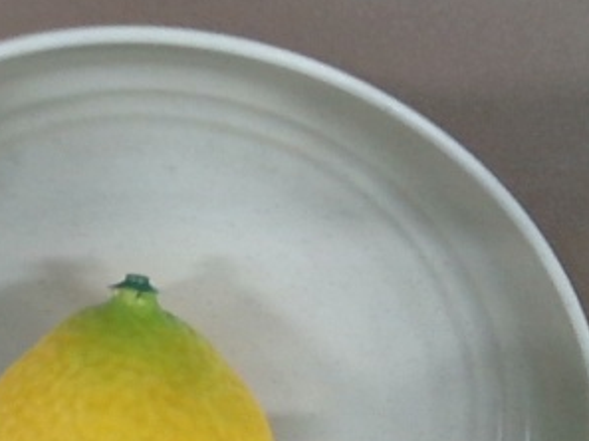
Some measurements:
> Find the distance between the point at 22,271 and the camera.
roughly 0.165 m
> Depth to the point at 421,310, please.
roughly 0.169 m
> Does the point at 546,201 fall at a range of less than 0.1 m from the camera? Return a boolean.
false
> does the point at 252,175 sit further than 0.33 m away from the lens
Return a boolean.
false
